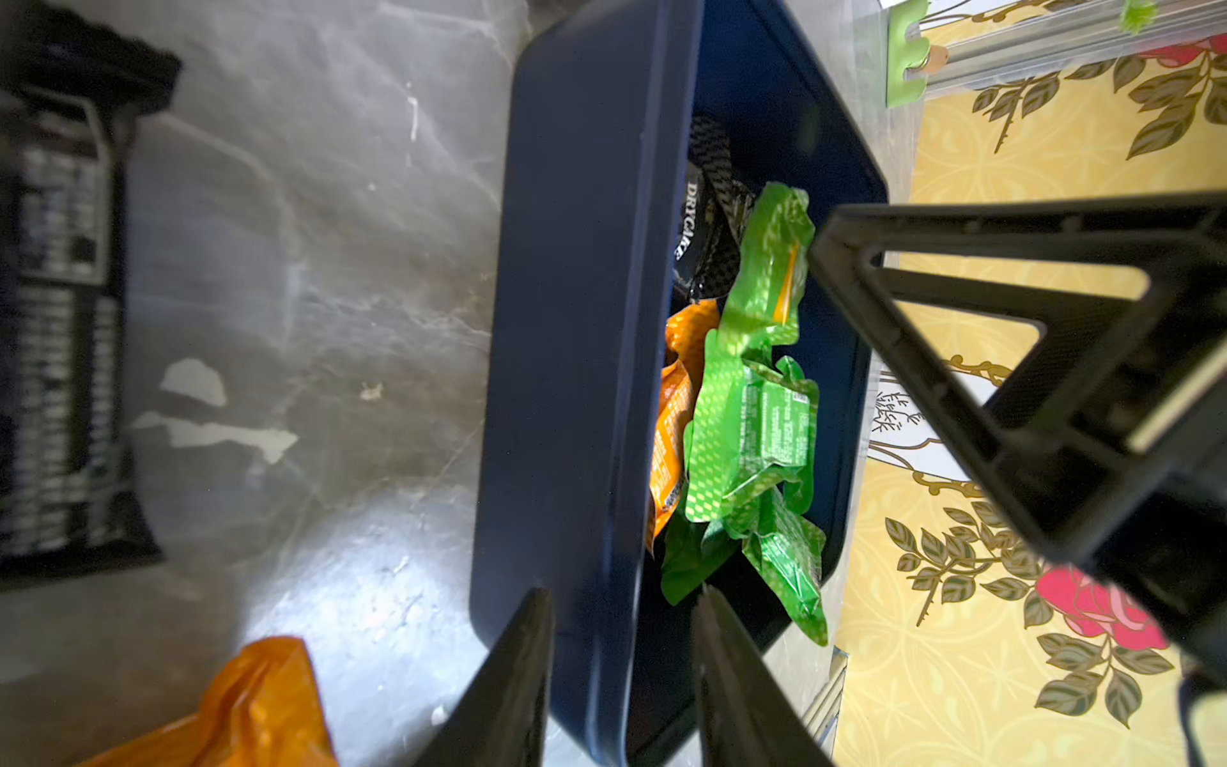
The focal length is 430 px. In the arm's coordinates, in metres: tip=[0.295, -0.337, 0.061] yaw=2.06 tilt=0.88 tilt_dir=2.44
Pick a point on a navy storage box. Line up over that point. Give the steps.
Navy storage box: at (636, 62)
Going straight down, the gripper lands at: (616, 614)
Offset right in the picture: about 0.012 m
Offset up in the picture: about 0.109 m
Picture right, in the arm's axes = (cos(yaw), sin(yaw)) = (cos(2.06), sin(2.06)) = (-0.470, 0.883)
Picture up, in the arm's axes = (-sin(yaw), cos(yaw)) = (-0.883, -0.470)
Move = offset right * picture right + offset up * picture up = 0.012 * (-0.470, 0.883) + 0.109 * (-0.883, -0.470) = (-0.102, -0.041) m
Target = tip + move = (0.295, -0.337) + (-0.102, -0.041) = (0.193, -0.378) m
Length of the move = sqrt((-0.102)^2 + (-0.041)^2) = 0.110 m
Lined up before moving (within 0.02 m)? 0.110 >= 0.02, so no
